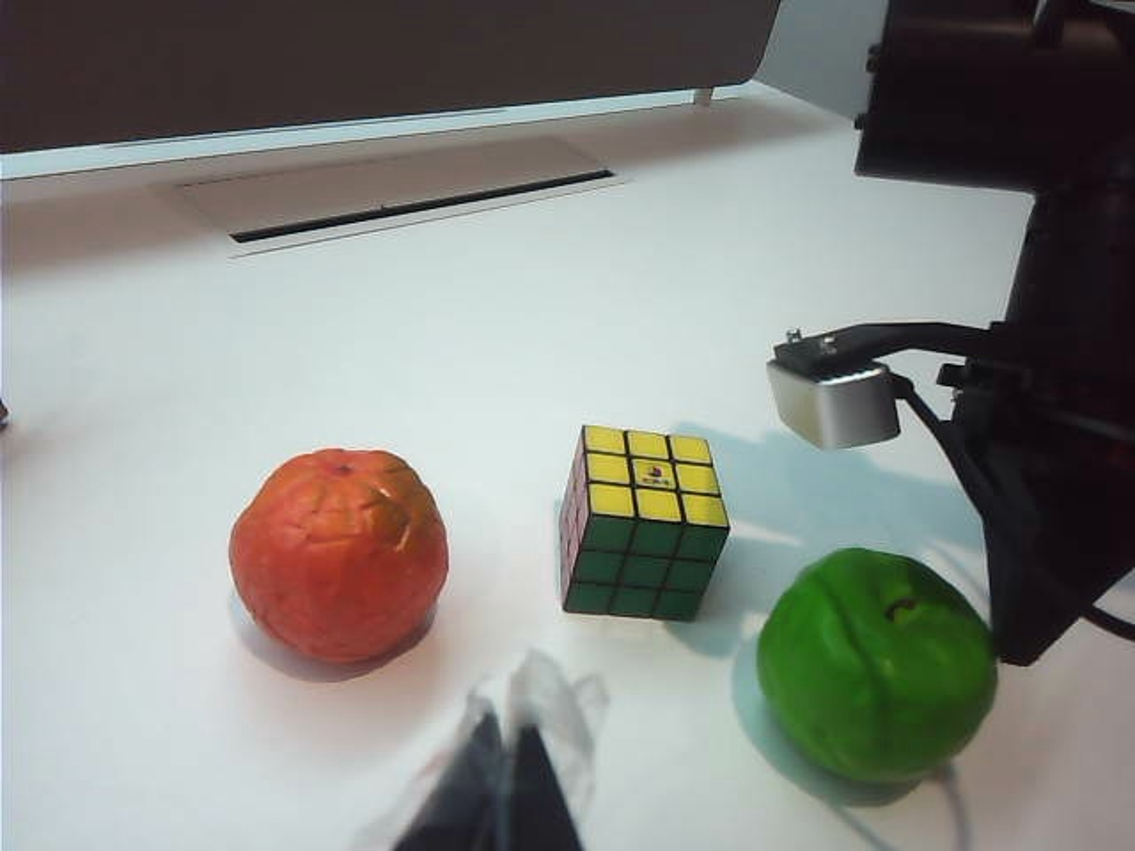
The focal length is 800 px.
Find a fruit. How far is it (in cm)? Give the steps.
Position in the image: (337, 548)
Endpoints: (265, 630), (417, 479)
Apparent size = sqrt((417 - 265)^2 + (630 - 479)^2) = 214 px
Real size ≈ 7.1 cm
Depth = focal length * real size / apparent size = 800 * 7.1 / 214 = 26.5 cm
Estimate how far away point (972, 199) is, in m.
0.93
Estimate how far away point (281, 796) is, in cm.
25.8
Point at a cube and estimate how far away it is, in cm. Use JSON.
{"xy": [644, 522], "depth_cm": 31.0}
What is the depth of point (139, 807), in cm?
24.7
